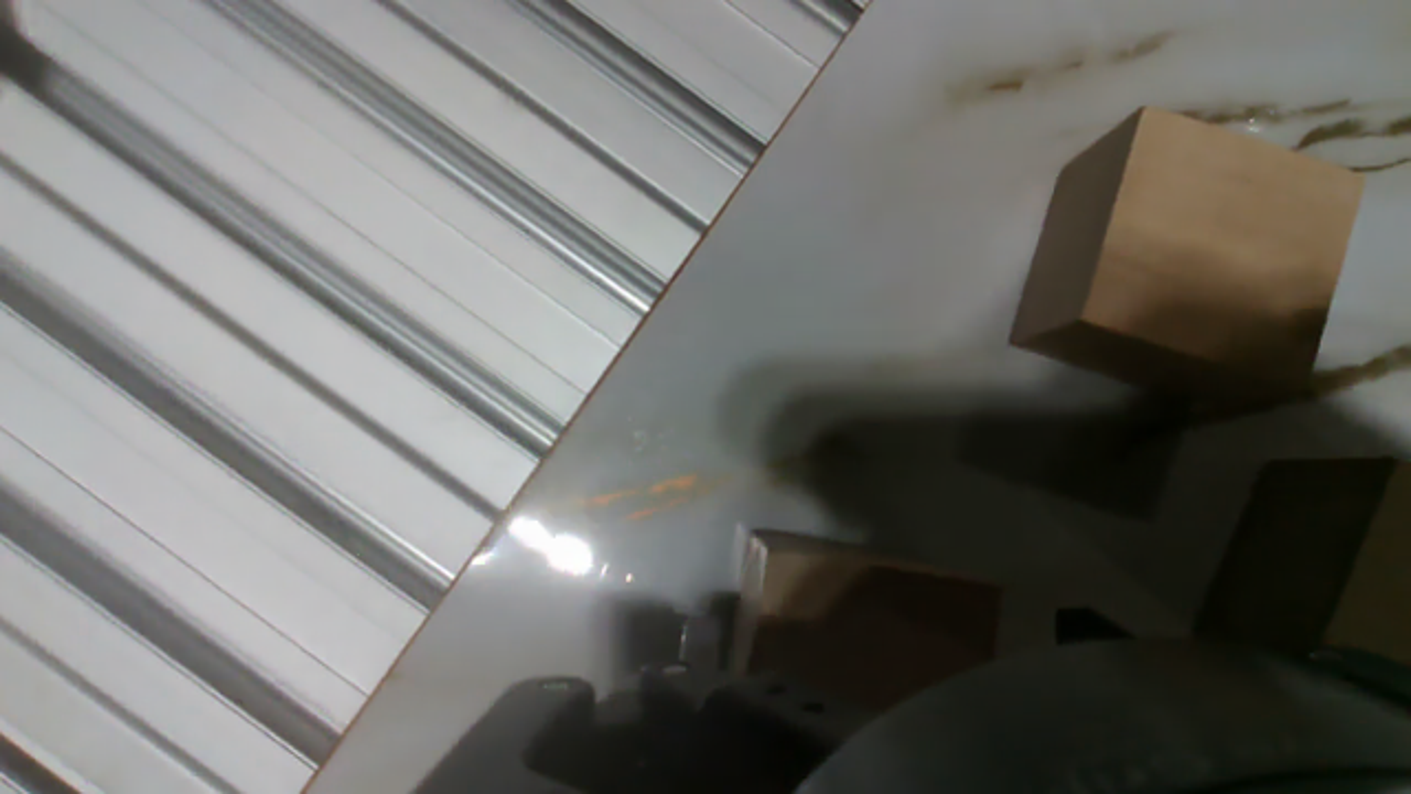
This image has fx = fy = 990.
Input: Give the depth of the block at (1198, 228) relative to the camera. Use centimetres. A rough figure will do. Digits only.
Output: 21
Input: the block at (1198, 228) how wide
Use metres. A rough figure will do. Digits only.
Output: 0.07
